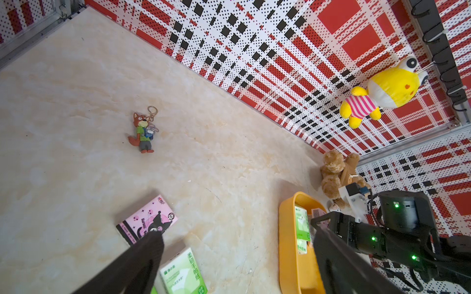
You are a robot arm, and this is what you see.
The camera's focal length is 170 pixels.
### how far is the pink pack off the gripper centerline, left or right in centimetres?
14.2 to the left

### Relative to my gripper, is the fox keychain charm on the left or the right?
left

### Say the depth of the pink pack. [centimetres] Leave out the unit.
26.0

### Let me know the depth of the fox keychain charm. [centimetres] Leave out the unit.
32.2

